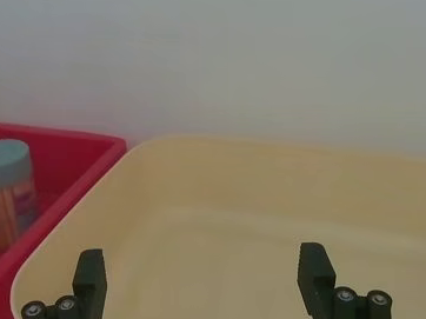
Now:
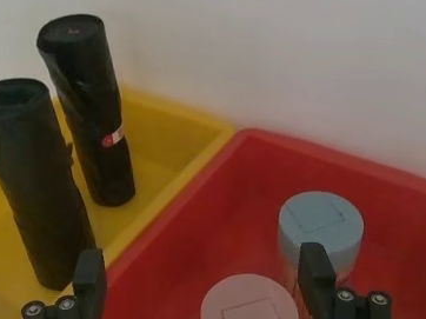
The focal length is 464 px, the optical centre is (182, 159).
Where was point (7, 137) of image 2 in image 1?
out of view
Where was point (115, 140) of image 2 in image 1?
out of view
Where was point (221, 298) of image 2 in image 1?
out of view
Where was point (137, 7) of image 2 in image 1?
out of view
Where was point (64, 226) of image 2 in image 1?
out of view
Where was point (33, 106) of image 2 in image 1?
out of view
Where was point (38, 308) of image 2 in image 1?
on the gripper
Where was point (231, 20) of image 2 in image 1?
out of view
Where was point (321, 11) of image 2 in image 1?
out of view
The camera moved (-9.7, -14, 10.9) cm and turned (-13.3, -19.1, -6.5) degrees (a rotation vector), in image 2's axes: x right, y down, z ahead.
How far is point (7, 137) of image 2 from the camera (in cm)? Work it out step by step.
Match in image 1: out of view, so can't triangulate
Depth ≈ 25.2 cm
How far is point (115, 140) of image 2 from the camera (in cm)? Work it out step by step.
Match in image 1: out of view, so can't triangulate
Depth ≈ 37.7 cm
